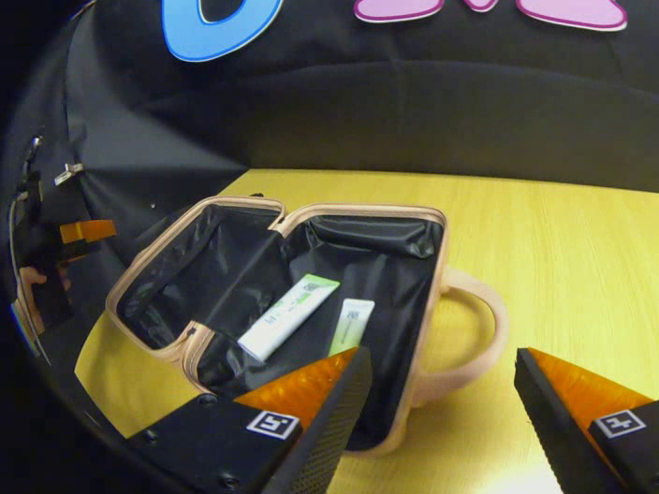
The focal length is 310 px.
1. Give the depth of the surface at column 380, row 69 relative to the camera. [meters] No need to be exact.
About 0.36 m.
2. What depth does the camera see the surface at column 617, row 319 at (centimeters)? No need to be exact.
About 21 cm.
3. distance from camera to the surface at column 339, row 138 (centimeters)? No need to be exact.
About 52 cm.
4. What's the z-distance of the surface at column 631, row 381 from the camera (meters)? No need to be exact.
About 0.15 m.
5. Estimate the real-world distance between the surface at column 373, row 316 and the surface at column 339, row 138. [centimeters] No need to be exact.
About 37 cm.
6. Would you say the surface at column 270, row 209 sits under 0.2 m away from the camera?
No.
